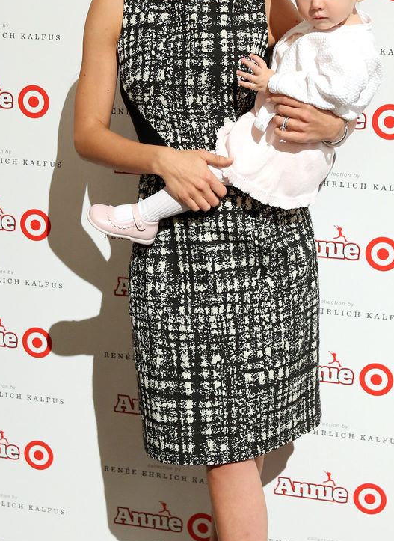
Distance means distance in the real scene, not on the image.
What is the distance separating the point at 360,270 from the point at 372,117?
397mm

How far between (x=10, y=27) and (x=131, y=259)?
2.56ft

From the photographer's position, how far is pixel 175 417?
1.96m

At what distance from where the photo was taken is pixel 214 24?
6.20ft

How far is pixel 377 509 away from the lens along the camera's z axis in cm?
243

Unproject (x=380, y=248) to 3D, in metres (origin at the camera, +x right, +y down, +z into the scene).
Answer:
(0.48, -0.06, 2.24)

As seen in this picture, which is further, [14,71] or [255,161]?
[14,71]

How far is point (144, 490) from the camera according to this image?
258 centimetres

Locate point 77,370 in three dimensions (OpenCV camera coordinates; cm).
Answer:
(-35, 29, 256)

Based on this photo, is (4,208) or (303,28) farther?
(4,208)

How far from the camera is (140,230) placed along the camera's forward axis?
1881 mm

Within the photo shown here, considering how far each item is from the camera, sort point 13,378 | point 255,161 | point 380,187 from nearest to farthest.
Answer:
point 255,161 < point 380,187 < point 13,378

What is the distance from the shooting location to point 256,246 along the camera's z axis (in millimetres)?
1912

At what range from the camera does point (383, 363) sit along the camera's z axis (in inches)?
91.2

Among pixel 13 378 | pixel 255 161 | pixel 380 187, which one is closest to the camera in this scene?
pixel 255 161

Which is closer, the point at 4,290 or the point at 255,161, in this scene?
the point at 255,161

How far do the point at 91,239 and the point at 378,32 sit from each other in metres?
0.95

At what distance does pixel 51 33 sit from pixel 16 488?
1.38 metres

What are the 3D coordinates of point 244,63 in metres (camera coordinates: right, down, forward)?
(0.10, -0.44, 1.84)

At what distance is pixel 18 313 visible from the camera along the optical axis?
2.55m

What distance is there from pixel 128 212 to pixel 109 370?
777 mm

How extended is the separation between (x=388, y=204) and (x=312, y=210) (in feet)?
0.64

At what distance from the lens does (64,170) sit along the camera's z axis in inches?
94.5
